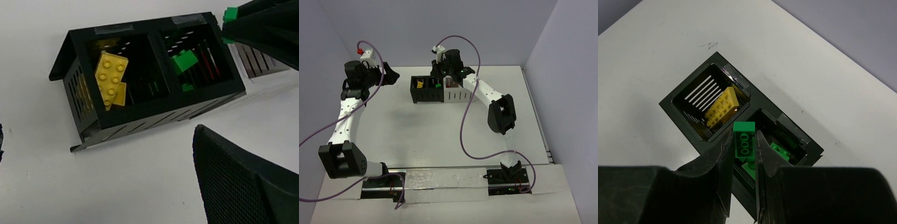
1. Is the fingertip distance to the yellow lego seen at (111, 78) shorter than 7 inches?
Nope.
